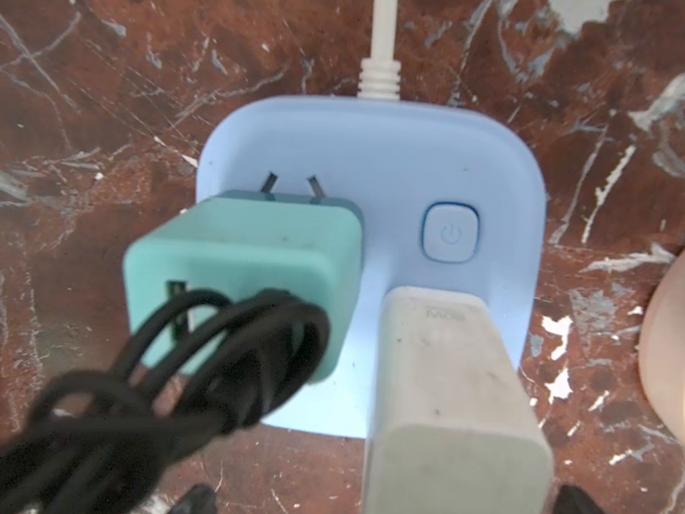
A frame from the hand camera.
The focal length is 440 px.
**If you walked around to the far side and faced the camera, would the power button seen at (450, 226) be on your left or right relative to the teal charger seen at (249, 242)?**
left

**After a quarter turn clockwise, is the power button seen at (450, 226) above or below the teal charger seen at (249, 242)?**
below

**If you convert top-origin pixel y to y-up coordinates using y' = height - y, which has the smaller y', the white plug seen at (459, 455) or the teal charger seen at (249, 242)?**
the white plug

**Scanning the photo bottom row first and moving up, which gets encountered later, the white plug seen at (459, 455) or the teal charger seen at (249, 242)?**
the teal charger

**Which would a lidar pulse from the camera bounce back from sooner: the white plug seen at (459, 455) or the power button seen at (450, 226)?**
the white plug

**If someone denied that the power button seen at (450, 226) is farther from the camera than the white plug seen at (459, 455), would they be right or wrong?**
wrong

